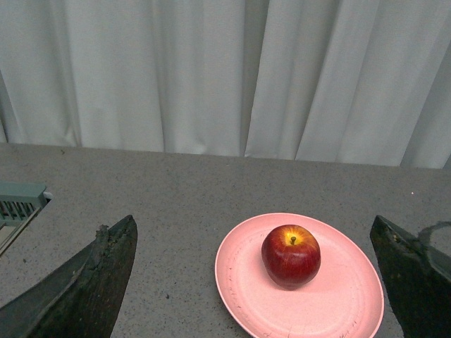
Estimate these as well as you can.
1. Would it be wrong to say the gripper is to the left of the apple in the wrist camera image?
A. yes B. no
B
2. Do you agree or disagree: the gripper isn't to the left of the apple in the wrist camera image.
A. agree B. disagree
B
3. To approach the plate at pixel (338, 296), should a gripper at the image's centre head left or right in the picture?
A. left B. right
B
